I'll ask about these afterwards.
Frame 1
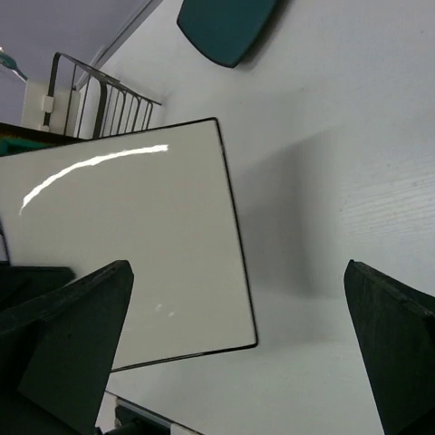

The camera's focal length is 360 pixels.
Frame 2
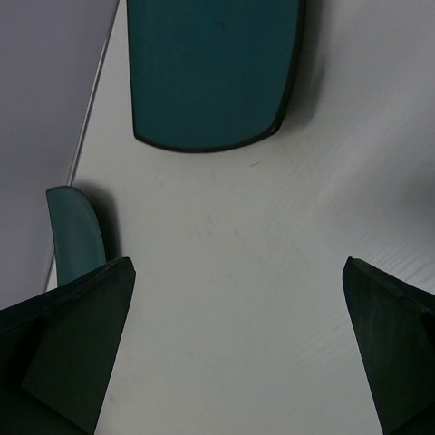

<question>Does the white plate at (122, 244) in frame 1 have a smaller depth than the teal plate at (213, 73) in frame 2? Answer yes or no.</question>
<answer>No</answer>
